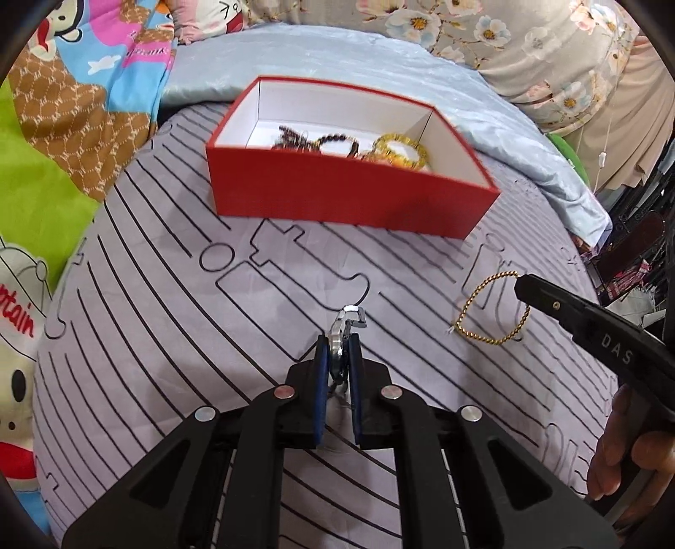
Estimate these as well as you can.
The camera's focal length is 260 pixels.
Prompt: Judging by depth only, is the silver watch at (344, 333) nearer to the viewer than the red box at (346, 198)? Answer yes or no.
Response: yes

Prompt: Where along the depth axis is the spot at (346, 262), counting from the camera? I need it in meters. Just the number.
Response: 0.191

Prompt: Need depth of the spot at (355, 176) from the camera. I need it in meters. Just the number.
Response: 0.165

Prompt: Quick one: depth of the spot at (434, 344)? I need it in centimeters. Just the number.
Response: 17.1

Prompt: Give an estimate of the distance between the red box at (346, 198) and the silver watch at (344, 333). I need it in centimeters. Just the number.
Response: 10.4

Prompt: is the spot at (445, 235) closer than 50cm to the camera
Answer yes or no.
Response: yes

